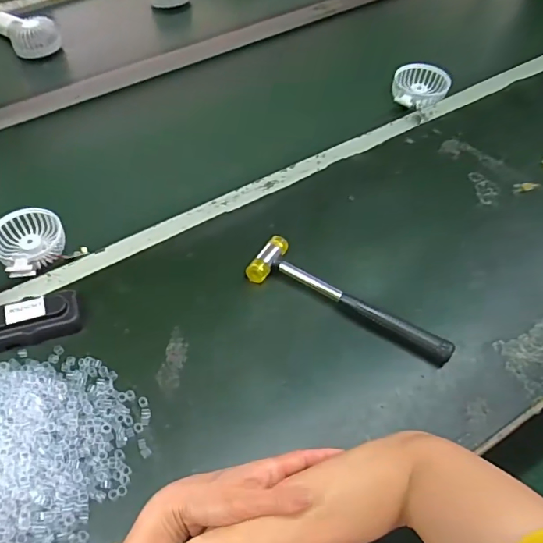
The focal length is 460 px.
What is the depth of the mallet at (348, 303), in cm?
52.4
